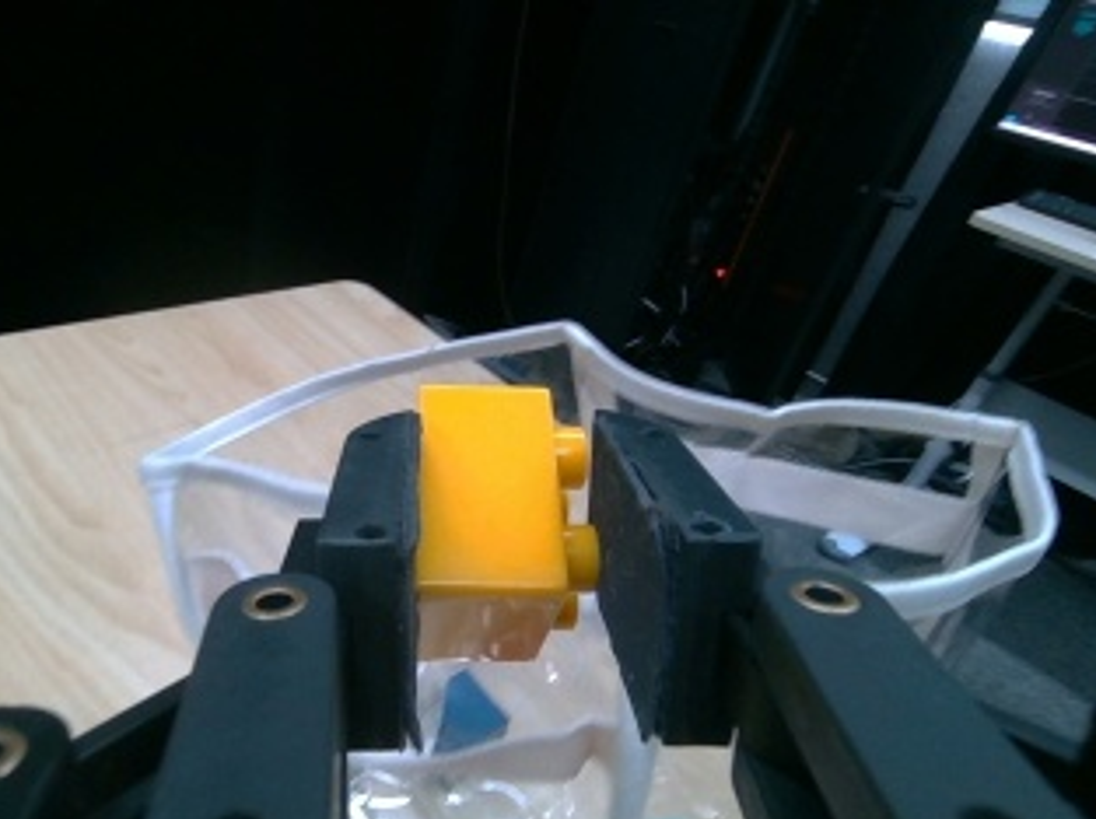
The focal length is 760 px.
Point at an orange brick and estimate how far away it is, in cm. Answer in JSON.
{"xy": [491, 495], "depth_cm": 10.1}
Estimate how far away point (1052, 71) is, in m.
1.502
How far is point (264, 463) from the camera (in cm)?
48.7
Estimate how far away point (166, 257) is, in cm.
148.0
